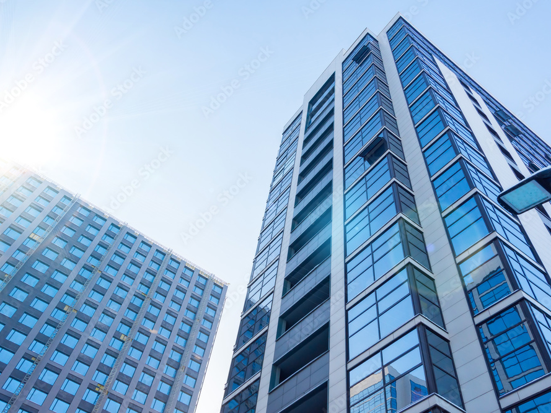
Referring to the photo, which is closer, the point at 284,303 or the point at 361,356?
the point at 361,356

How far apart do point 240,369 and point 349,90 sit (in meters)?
28.5

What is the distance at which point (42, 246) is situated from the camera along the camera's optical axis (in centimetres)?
6385

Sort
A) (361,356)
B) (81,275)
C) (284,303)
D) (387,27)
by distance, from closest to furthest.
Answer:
(361,356)
(284,303)
(387,27)
(81,275)

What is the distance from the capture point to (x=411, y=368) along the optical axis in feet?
53.2

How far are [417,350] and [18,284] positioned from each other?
186 feet

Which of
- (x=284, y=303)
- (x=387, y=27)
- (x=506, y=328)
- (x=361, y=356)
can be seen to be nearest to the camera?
(x=506, y=328)

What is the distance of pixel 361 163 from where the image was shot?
3115 cm

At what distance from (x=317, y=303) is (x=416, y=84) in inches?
757

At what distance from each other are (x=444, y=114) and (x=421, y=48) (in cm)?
1932

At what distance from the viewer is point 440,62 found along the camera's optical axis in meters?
43.8

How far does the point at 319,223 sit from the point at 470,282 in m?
14.4

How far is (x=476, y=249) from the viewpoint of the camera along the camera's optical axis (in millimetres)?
19165

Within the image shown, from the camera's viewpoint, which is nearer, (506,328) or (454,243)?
(506,328)

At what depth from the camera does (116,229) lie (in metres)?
74.9

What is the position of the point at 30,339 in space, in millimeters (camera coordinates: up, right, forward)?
(-15942, -29422, 54518)

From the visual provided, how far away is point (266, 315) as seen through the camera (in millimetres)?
30247

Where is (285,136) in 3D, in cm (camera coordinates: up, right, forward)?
(898, 127, 5829)

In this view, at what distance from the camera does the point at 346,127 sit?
3847 centimetres

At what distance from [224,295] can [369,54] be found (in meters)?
49.0

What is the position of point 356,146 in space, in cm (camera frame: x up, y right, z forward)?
(447, 599, 3384)

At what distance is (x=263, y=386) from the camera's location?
2509 centimetres

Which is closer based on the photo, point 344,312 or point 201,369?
point 344,312
